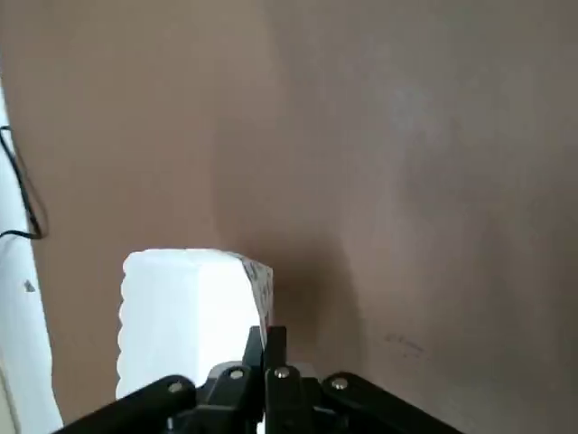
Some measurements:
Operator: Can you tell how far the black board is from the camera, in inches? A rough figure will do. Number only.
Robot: Not in this picture.
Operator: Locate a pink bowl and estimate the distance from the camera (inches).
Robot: No pink bowl visible.
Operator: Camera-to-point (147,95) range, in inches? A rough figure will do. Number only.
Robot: 11
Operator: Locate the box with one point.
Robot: (185,316)
